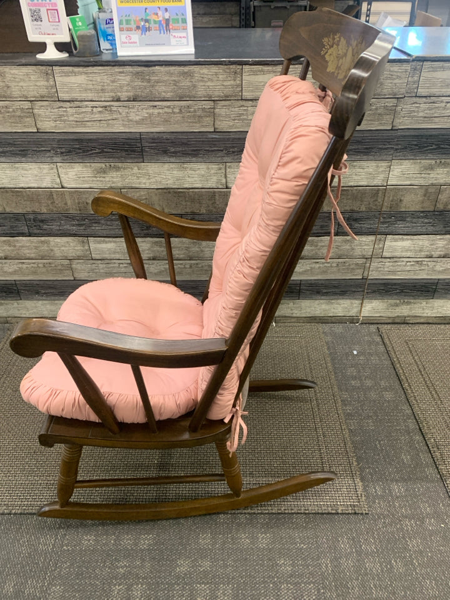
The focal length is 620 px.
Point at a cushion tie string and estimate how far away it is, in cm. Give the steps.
Location: (336, 208)
Edges: (326, 262), (342, 160)
Size in pixels = √((342 − 326)² + (262 − 160)²) = 103 px
Actual size ≈ 19.3 cm
Distance = focal length × actual size ÷ size in pixels = 620 × 19.3 ÷ 103 = 116.2 cm
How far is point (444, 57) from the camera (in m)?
1.791
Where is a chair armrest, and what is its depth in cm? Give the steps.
Location: (112, 345)
Edges: (13, 335), (221, 356)
Size in pixels = √((221 − 13)² + (356 − 335)²) = 209 px
Actual size ≈ 41.4 cm
Distance = focal length × actual size ÷ size in pixels = 620 × 41.4 ÷ 209 = 122.8 cm
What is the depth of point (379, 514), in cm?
166.1
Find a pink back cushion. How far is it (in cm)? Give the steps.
Location: (261, 207)
Edges: (209, 417), (299, 80)
Size in pixels = √((299 − 209)² + (417 − 80)²) = 349 px
Actual size ≈ 73.6 cm
Distance = focal length × actual size ÷ size in pixels = 620 × 73.6 ÷ 349 = 130.8 cm
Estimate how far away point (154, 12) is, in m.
1.748
